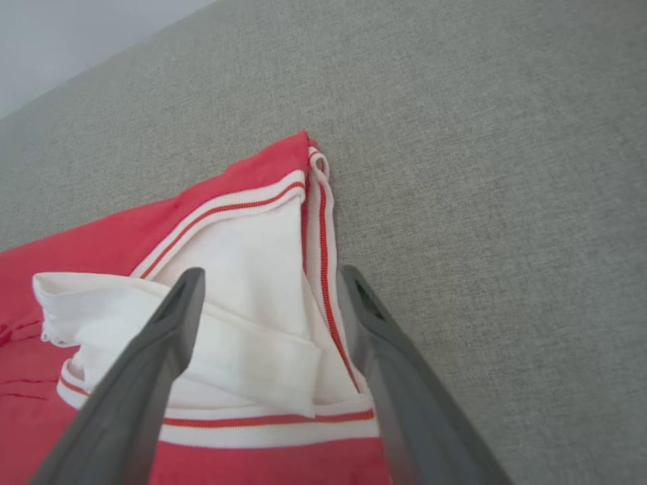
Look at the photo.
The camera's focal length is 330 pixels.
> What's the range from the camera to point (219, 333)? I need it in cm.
13.6
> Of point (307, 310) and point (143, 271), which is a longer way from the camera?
point (143, 271)
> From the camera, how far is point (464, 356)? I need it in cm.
13.8
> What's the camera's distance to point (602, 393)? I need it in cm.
12.5
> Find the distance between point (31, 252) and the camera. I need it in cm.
20.8
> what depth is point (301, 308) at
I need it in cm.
14.3
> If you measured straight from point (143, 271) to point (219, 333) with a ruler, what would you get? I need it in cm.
6.7
